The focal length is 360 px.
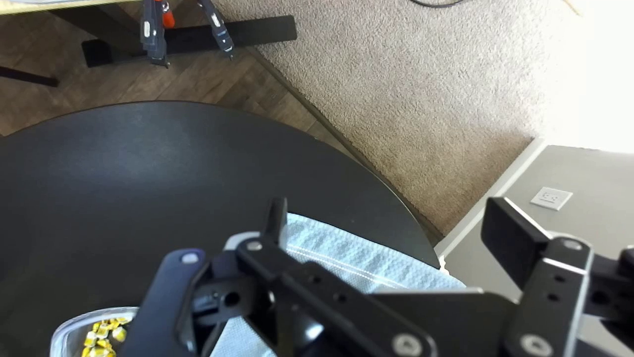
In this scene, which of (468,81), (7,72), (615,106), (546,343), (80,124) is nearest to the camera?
(546,343)

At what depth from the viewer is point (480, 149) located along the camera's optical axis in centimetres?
154.0

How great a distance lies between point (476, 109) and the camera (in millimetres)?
1501

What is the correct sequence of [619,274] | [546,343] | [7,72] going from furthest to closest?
[7,72] → [619,274] → [546,343]

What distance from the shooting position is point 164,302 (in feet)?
0.296

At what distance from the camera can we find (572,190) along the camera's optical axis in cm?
124.8

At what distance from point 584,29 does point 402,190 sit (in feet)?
3.372

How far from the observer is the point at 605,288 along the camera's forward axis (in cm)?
11.3

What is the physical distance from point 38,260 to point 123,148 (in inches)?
8.50

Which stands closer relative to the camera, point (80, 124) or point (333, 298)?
point (333, 298)

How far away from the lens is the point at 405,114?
145.1 centimetres

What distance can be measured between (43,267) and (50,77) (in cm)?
94.2

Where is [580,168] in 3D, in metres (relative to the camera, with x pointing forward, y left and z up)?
(1.298, -0.933, 0.040)

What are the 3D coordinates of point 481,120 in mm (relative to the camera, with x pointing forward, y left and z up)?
(1516, -677, 245)

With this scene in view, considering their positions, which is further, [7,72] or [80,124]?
[7,72]

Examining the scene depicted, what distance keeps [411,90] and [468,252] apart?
0.666 m

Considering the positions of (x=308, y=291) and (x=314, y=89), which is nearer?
(x=308, y=291)

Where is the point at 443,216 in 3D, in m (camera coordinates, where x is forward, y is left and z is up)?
(1.573, -0.536, -0.160)

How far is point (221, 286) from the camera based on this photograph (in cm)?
11.1

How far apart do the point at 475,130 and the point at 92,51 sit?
145.7cm

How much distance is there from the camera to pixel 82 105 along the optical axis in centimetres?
125.1

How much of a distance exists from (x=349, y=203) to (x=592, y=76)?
155.1 cm

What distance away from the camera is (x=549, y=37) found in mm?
1512
